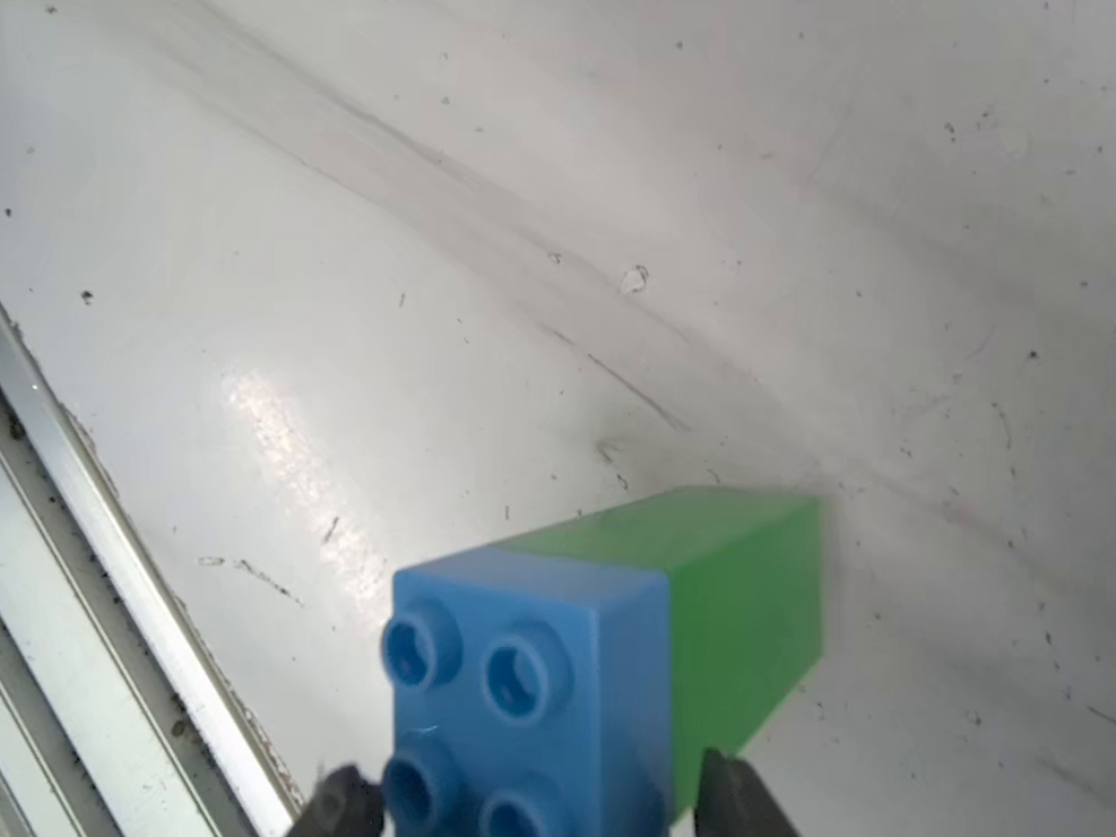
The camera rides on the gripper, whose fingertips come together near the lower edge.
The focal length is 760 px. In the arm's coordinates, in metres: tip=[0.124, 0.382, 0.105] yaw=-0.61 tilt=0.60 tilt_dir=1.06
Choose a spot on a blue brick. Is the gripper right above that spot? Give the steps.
Blue brick: at (522, 641)
Spot straight below the gripper: (539, 810)
Gap right in the image ≈ -0.001 m
Gap up in the image ≈ 0.021 m
Image right, in the arm's axes = (cos(yaw), sin(yaw)) = (cos(-0.61), sin(-0.61)) = (0.820, -0.573)
Image up, in the arm's axes = (-sin(yaw), cos(yaw)) = (0.573, 0.820)
Move = gap right × image right + gap up × image up = -0.001 × (0.820, -0.573) + 0.021 × (0.573, 0.820) = (0.011, 0.018) m
Target = tip + move = (0.124, 0.382) + (0.011, 0.018) = (0.135, 0.400) m
Length of the move = √(0.011² + 0.018²) = 0.021 m
Lined up (within 0.02 m)? 0.021 ≥ 0.02, so no
